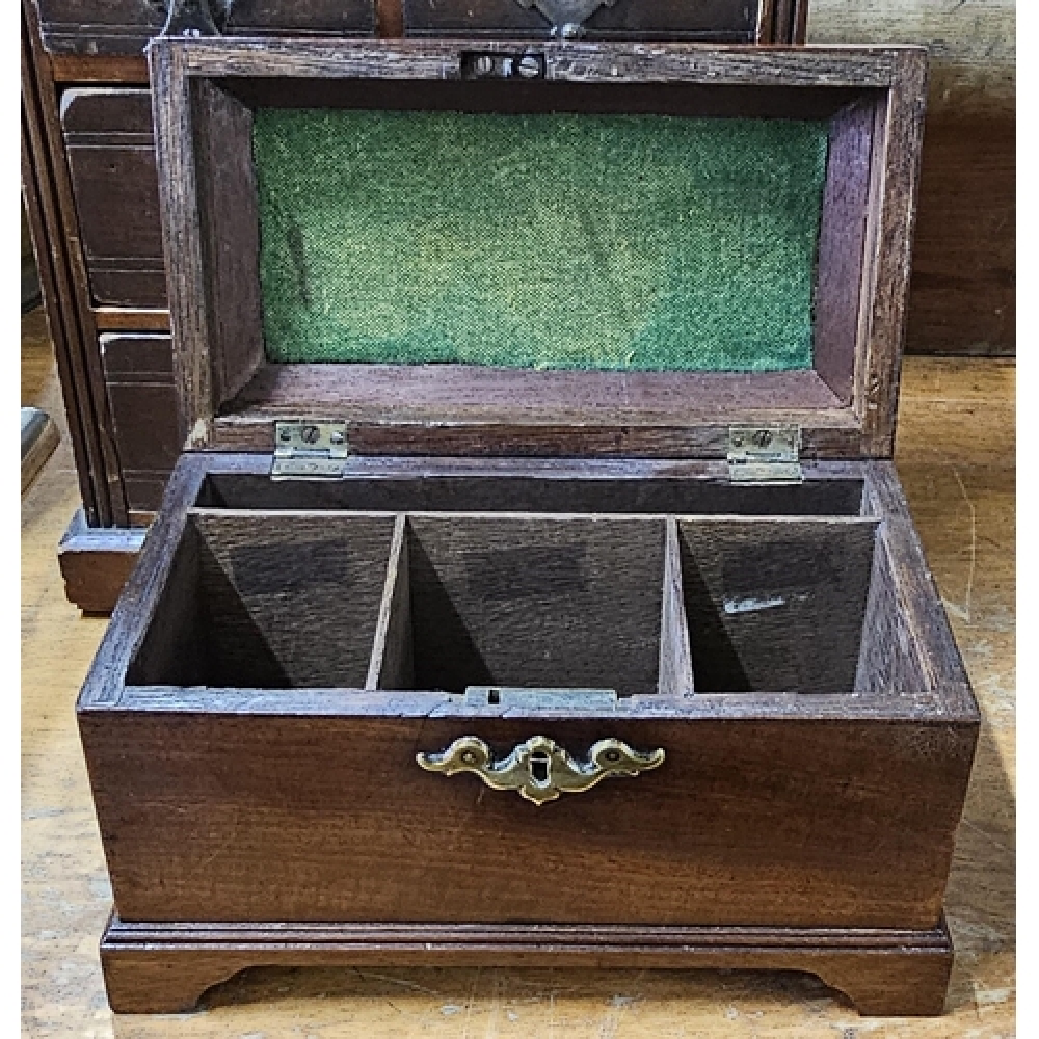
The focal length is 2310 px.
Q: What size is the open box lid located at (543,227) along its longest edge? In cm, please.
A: 23.1 centimetres
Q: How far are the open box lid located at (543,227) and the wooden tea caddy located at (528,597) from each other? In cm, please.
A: 11.8 centimetres
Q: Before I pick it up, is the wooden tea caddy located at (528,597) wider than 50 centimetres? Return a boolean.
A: false
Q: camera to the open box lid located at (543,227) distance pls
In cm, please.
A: 73.7 centimetres
